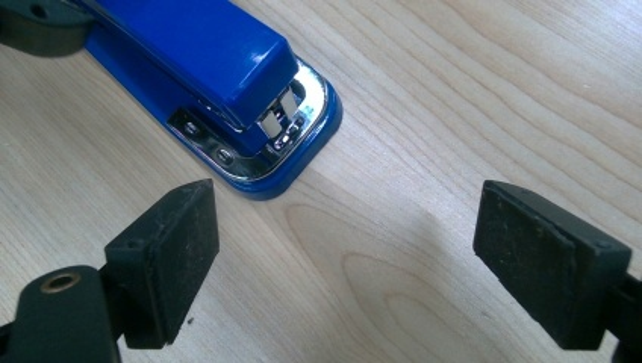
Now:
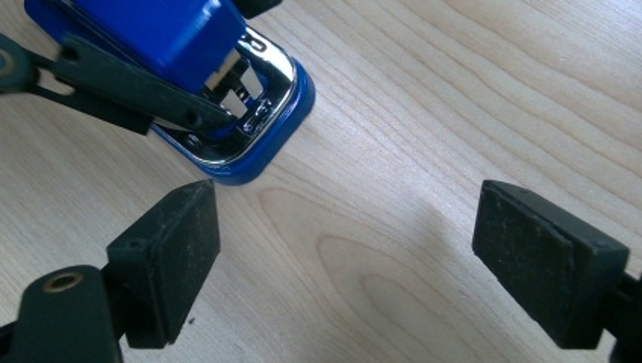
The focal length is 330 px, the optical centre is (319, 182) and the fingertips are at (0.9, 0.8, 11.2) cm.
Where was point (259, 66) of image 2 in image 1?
[293, 86]
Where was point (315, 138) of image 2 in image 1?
[342, 156]
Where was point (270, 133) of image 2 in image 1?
[299, 151]
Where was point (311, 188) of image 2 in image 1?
[336, 205]
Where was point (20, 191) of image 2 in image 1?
[46, 199]
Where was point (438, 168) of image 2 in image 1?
[462, 190]
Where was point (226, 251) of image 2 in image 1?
[250, 265]
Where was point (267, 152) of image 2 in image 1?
[295, 168]
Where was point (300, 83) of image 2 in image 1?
[330, 103]
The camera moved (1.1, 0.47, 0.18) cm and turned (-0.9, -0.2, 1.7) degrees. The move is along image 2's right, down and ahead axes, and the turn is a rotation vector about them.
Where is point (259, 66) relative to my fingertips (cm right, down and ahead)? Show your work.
In image 1: (293, 86)
Lens distortion: small
Corrected for the turn = (293, 86) rotated by (0.9, 0.2, -1.7) degrees = (291, 81)
Shift in x = 291 − 259 = 32 px
Pixels from centre = 291 − 319 = -28 px
Depth = (focal length × move right − pixels from centre × move ahead) / shift = (330 × 1.1 − (-28) × 0.18) / 32 = (363 − (-5.04)) / 32 = 368.04 / 32 = 11.5 cm
Right of the camera = (x − centre x) × depth / focal length = (259 − 319) × 11.5 / 330 = -2.1 cm
Down from the camera = (y − centre y) × depth / focal length = (66 − 182) × 11.5 / 330 = -4.0 cm
From the fingertips = (right, down, depth) − fingertips = (-2.1, -4.0, 11.5) − (0.9, 0.8, 11.2) = (-3.0, -4.8, 0.3) cm
Between the fingers? no
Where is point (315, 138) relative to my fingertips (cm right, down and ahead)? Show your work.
In image 1: (342, 156)
Lens distortion: small
Corrected for the turn = (342, 156) rotated by (0.9, 0.2, -1.7) degrees = (342, 150)
Shift in x = 342 − 315 = 27 px
Pixels from centre = 342 − 319 = 23 px
Depth = (focal length × move right − pixels from centre × move ahead) / shift = (330 × 1.1 − 23 × 0.18) / 27 = (363 − 4.14) / 27 = 358.86 / 27 = 13.3 cm
Right of the camera = (x − centre x) × depth / focal length = (315 − 319) × 13.3 / 330 = -0.2 cm
Down from the camera = (y − centre y) × depth / focal length = (138 − 182) × 13.3 / 330 = -1.8 cm
From the fingertips = (right, down, depth) − fingertips = (-0.2, -1.8, 13.3) − (0.9, 0.8, 11.2) = (-1.1, -2.6, 2.1) cm
Between the fingers? no
